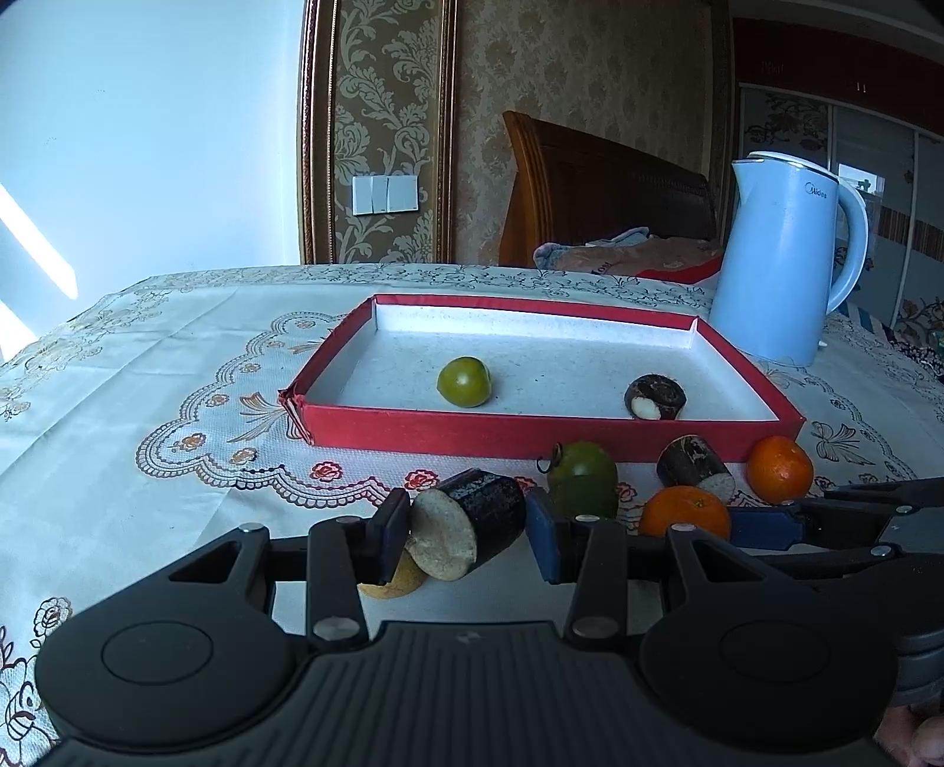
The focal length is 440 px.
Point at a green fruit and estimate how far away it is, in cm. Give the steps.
Pixel: (465, 381)
Edges: (436, 382), (491, 382)
Apparent size = 491 − 436 = 55 px
True size ≈ 3.4 cm
Distance = focal length × true size ÷ apparent size = 440 × 3.4 ÷ 55 = 27.2 cm
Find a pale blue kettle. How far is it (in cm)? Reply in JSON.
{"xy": [788, 260], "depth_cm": 36.7}
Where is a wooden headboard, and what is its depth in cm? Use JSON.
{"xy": [602, 189], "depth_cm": 140.4}
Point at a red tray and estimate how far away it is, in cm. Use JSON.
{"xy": [531, 434], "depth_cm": 22.9}
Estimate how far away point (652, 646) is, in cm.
5.2
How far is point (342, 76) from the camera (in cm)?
74.0
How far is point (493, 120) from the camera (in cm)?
111.2
